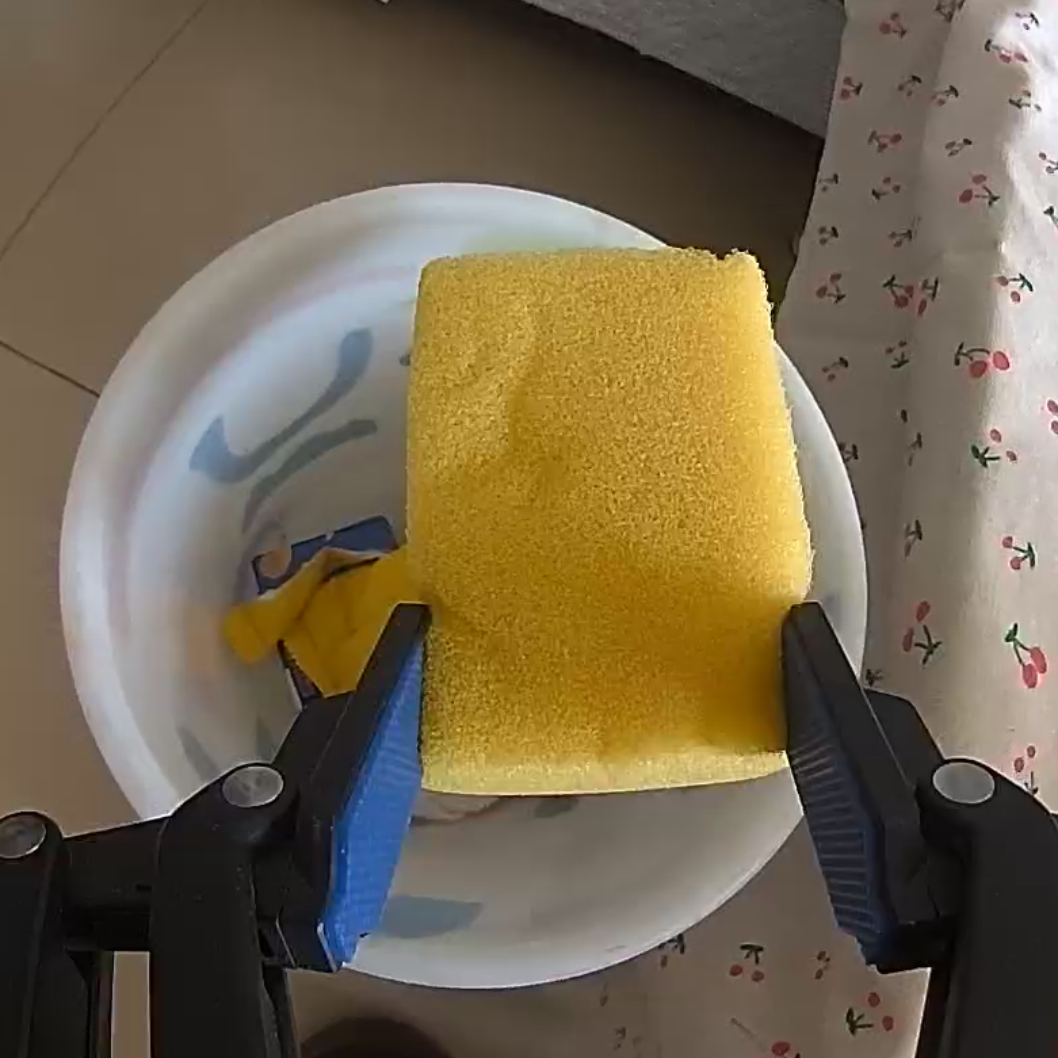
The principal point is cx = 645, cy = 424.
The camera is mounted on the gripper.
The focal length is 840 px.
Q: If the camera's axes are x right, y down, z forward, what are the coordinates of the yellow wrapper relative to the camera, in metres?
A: (-0.110, 0.071, 0.292)
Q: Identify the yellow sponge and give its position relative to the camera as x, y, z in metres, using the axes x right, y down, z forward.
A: (-0.002, 0.012, 0.110)
